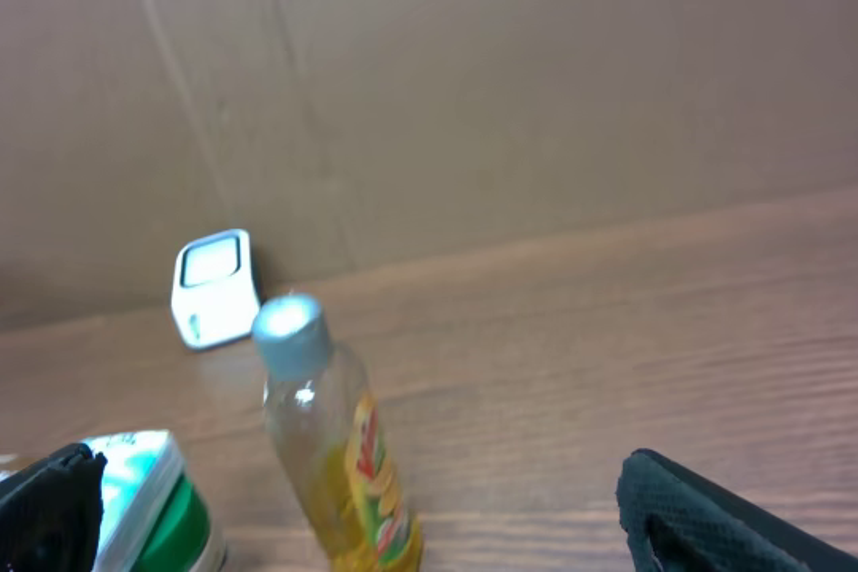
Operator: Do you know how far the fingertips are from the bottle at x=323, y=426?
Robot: Around 5.1 inches, I'd say.
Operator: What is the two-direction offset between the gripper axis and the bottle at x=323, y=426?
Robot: You'd move 0.9 inches left and 3.0 inches down.
